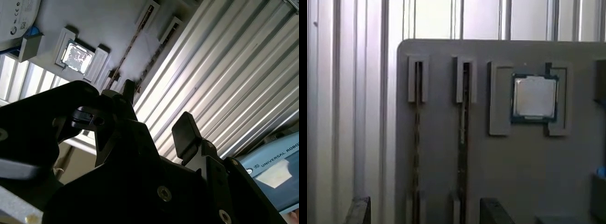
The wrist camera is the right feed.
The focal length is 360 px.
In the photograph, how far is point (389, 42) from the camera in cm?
28.6

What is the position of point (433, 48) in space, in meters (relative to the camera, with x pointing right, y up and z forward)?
(-0.018, 0.051, 0.286)

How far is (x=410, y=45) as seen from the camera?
0.930ft

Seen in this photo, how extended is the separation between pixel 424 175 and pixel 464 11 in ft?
0.45

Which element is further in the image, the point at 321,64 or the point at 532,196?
the point at 532,196

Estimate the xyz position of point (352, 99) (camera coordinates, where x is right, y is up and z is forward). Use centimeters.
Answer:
(-8.4, 1.0, 28.5)

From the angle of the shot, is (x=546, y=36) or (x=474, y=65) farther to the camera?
(x=546, y=36)

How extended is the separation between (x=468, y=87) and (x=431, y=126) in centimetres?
4.3

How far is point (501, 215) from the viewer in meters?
0.13

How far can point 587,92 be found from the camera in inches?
12.10

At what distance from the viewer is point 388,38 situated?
0.28m

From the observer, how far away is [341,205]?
0.29m

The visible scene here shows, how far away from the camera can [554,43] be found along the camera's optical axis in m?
0.30

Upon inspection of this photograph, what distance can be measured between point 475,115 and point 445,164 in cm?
4.6

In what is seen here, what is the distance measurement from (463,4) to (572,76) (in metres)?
0.10

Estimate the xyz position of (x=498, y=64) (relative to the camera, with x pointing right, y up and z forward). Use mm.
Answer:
(32, 37, 285)

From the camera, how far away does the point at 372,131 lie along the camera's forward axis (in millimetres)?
289

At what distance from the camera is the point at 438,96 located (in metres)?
0.29

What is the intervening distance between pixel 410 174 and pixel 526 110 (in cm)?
10.4

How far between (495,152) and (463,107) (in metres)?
0.05
